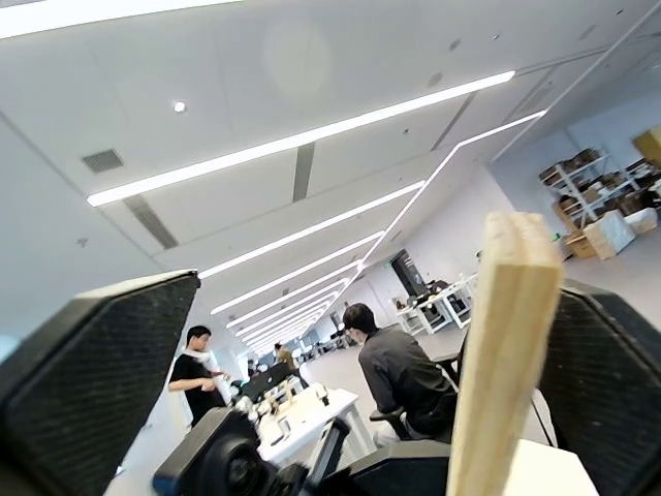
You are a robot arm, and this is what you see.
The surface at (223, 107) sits 2.03 meters from the camera.
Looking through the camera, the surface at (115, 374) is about 0.07 meters away.
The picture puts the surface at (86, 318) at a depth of 0.06 meters.
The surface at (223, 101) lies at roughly 1.98 meters from the camera.
